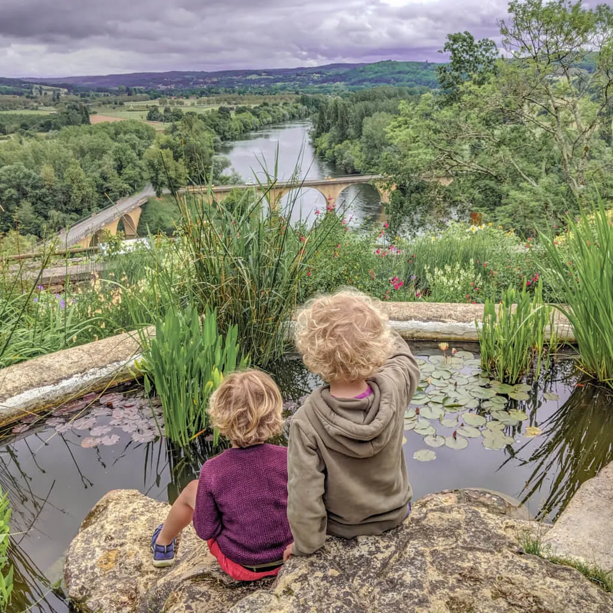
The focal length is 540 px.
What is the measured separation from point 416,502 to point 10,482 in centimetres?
174

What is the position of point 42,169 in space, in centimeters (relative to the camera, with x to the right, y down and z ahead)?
(-2078, -1075, 4222)

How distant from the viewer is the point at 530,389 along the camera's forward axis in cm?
287

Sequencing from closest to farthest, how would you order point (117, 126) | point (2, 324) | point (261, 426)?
point (261, 426) → point (2, 324) → point (117, 126)

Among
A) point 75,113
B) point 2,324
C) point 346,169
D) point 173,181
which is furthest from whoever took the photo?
point 75,113

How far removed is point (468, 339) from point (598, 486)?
1.61m

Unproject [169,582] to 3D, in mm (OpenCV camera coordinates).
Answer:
(-389, 781, 1521)

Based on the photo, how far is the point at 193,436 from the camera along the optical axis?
247 centimetres

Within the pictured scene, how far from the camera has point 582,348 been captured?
2783 mm

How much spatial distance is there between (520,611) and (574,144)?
15.9 meters

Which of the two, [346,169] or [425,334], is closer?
[425,334]

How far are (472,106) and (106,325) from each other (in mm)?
14688

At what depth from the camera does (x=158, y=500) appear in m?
2.27

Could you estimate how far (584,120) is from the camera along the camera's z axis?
14.8 m

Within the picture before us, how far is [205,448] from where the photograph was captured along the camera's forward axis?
253 centimetres

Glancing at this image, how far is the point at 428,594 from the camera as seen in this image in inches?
46.1

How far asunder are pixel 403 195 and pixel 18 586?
18599 millimetres

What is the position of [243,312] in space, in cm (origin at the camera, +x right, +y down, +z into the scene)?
(-34, 3, 291)

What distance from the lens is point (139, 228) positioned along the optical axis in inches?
1555

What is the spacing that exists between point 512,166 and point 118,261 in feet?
47.8

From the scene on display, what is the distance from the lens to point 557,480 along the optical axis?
2215 millimetres

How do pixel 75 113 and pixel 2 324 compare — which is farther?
pixel 75 113

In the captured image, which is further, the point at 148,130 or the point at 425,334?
the point at 148,130
